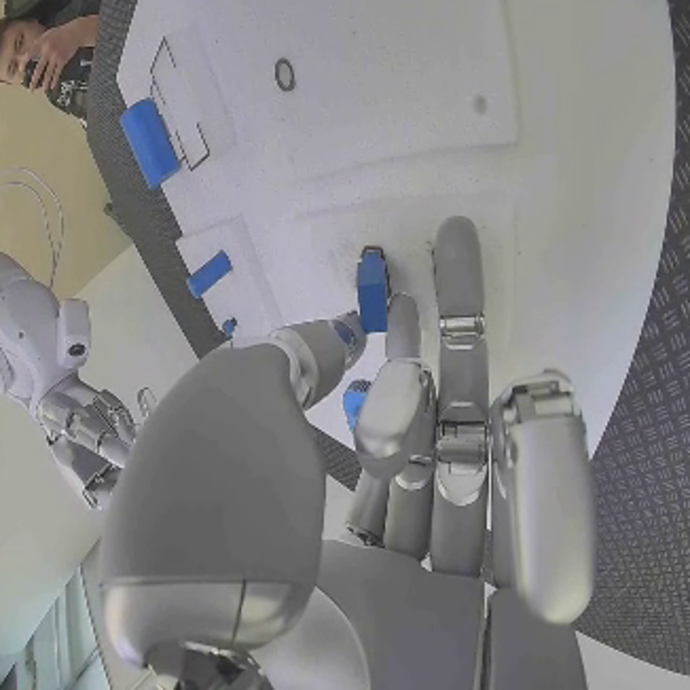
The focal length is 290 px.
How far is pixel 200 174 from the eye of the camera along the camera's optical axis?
0.669ft

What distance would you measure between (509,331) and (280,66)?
0.434 ft

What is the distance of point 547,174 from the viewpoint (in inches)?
2.88

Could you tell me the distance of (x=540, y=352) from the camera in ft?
0.343

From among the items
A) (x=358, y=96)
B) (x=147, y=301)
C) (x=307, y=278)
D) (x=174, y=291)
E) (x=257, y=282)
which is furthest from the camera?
(x=147, y=301)

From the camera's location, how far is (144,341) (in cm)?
130.0

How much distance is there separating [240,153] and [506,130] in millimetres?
151

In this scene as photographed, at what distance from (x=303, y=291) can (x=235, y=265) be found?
0.070 metres

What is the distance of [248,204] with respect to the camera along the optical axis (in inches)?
7.24

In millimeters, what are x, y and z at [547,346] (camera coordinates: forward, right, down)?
(101, 82, -1)

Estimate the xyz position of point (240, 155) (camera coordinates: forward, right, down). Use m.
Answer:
(0.162, -0.064, -0.097)

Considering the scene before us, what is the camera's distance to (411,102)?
8.4cm

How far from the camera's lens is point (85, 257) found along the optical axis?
1964 millimetres

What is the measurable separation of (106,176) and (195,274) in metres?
0.462

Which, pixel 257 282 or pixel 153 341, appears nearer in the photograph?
pixel 257 282

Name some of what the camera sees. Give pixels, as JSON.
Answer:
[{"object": "small blue peg", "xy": [373, 288]}]

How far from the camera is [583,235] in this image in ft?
0.242

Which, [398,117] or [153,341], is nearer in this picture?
[398,117]
